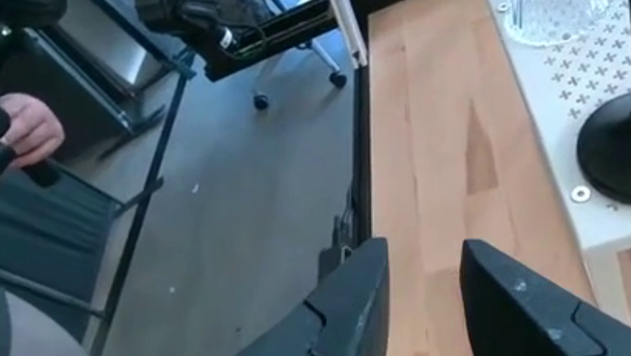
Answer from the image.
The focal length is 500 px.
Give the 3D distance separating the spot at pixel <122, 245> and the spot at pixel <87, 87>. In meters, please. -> 1.0 meters
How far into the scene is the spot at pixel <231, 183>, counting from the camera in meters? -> 2.1 meters
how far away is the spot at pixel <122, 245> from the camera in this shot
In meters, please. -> 2.3 meters
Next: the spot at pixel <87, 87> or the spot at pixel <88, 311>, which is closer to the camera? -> the spot at pixel <88, 311>
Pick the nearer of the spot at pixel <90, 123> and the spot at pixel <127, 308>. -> the spot at pixel <127, 308>
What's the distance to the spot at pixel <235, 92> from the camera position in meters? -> 2.5 meters
